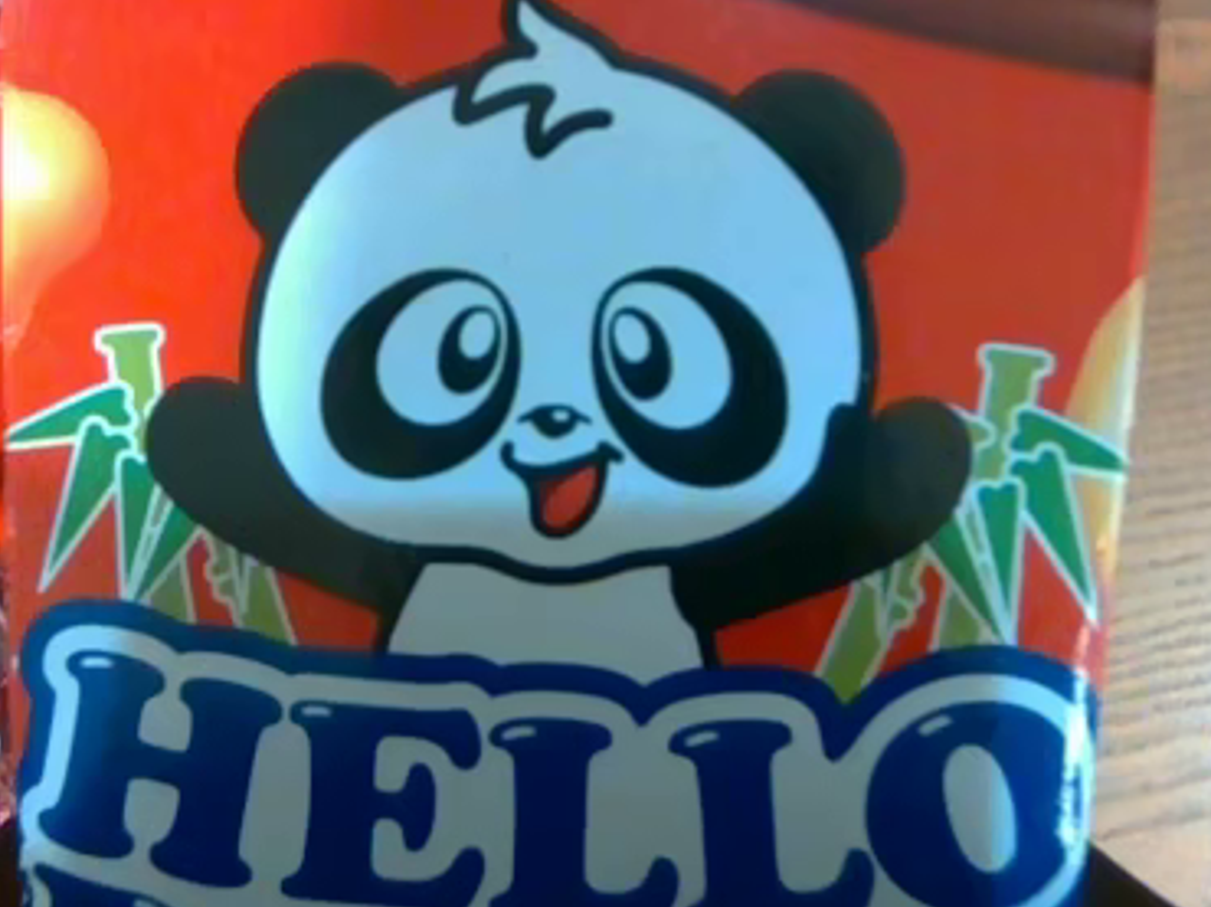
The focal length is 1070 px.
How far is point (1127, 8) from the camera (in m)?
0.054
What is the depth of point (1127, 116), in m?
0.055
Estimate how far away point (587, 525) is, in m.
0.054
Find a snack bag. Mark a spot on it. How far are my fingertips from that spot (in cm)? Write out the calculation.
Where the fingertips would meet: pixel (518, 748), depth ≈ 9.5 cm
Snack bag: pixel (574, 119), depth ≈ 5.5 cm
Ahead = object depth − fingertip depth = 5.5 − 9.5 = -4.0 cm
Right of the fingertips ≈ 0.3 cm
Down from the fingertips ≈ -4.7 cm
Total distance = √(ahead² + right² + down²) = √((-4.0)² + 0.3² + (-4.7)²) = 6.2 cm
